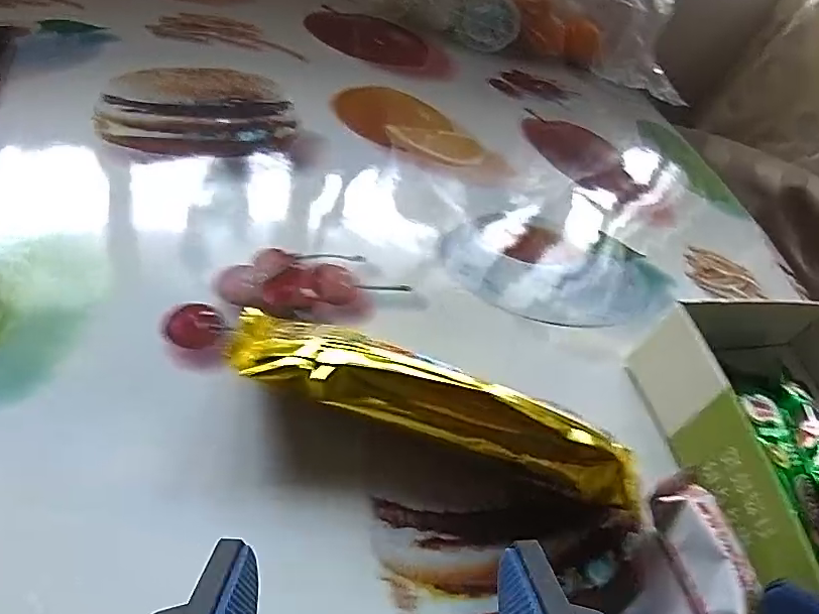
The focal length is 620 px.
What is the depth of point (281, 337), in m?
0.174
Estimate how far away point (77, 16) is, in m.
0.281
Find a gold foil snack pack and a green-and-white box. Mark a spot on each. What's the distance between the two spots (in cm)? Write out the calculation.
Gold foil snack pack: at (435, 412), depth ≈ 16.8 cm
Green-and-white box: at (710, 417), depth ≈ 19.5 cm
Gap across the image ≈ 10.1 cm
Depth gap = 19.5 − 16.8 = 2.7 cm
Straight-line distance = √(gap across the image² + depth gap²) = √(10.1² + 2.7²) = 10.5 cm
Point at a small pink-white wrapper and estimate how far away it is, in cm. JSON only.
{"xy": [710, 571], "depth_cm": 17.0}
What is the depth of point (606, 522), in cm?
18.7
